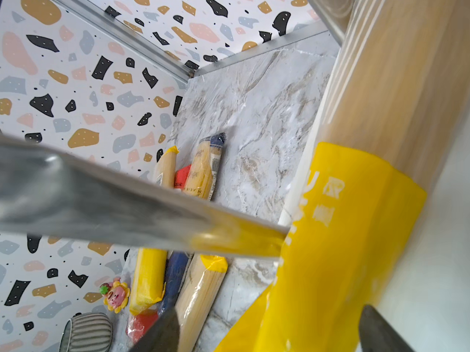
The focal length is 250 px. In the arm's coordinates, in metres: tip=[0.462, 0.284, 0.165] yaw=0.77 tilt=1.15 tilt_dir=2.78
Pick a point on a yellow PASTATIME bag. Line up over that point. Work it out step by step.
Yellow PASTATIME bag: at (334, 265)
Going straight down, the gripper lands at: (311, 319)
Error right in the picture ≈ 0.014 m
Error up in the picture ≈ 0.021 m
Picture right, in the arm's axes = (cos(yaw), sin(yaw)) = (cos(0.77), sin(0.77)) = (0.718, 0.696)
Picture up, in the arm's axes = (-sin(yaw), cos(yaw)) = (-0.696, 0.718)
Move = error right × picture right + error up × picture up = 0.014 × (0.718, 0.696) + 0.021 × (-0.696, 0.718) = (-0.005, 0.025) m
Goal = tip + move = (0.462, 0.284) + (-0.005, 0.025) = (0.457, 0.309) m
Length of the move = √((-0.005)² + 0.025²) = 0.025 m
Lined up to begin with (within 0.02 m)? 0.025 ≥ 0.02, so no
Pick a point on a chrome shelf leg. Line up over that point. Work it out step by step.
Chrome shelf leg: at (93, 204)
Going straight down, the gripper lands at: (311, 319)
Error right in the picture ≈ -0.039 m
Error up in the picture ≈ 0.038 m
Picture right, in the arm's axes = (cos(yaw), sin(yaw)) = (cos(0.77), sin(0.77)) = (0.718, 0.696)
Picture up, in the arm's axes = (-sin(yaw), cos(yaw)) = (-0.696, 0.718)
Move = error right × picture right + error up × picture up = -0.039 × (0.718, 0.696) + 0.038 × (-0.696, 0.718) = (-0.054, 0.000) m
Goal = tip + move = (0.462, 0.284) + (-0.054, 0.000) = (0.408, 0.284) m
Length of the move = √((-0.054)² + 0.000²) = 0.054 m
Lined up to begin with (within 0.02 m)? 0.054 ≥ 0.02, so no
